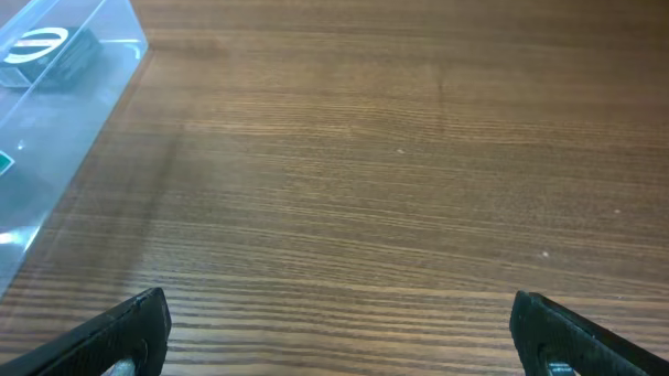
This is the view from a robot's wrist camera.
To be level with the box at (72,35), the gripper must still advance 7.8 inches.
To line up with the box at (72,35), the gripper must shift left.
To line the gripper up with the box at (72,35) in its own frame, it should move 7.8 inches to the left and 2.3 inches up.
